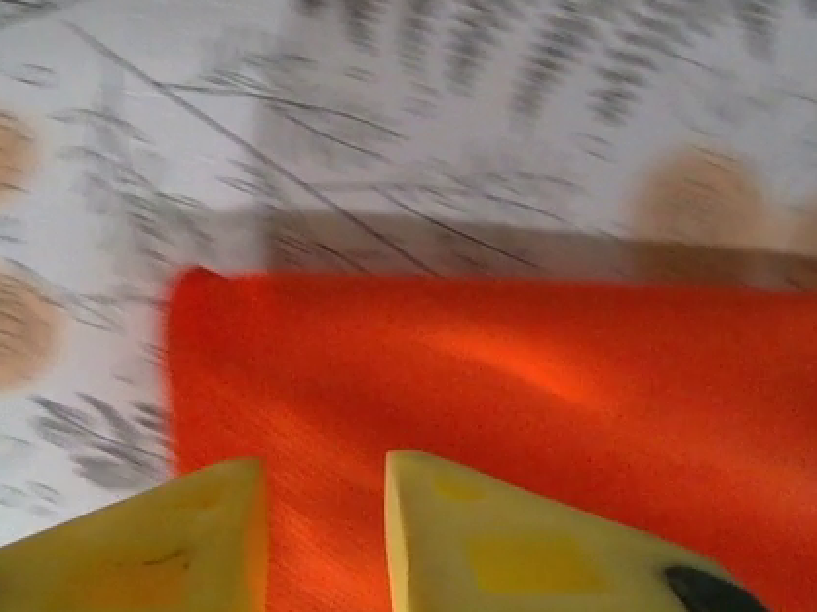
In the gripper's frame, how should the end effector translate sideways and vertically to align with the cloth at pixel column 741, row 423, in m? Right: 0.105 m, down: 0.056 m
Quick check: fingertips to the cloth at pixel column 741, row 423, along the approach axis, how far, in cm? Approx. 7.7 cm
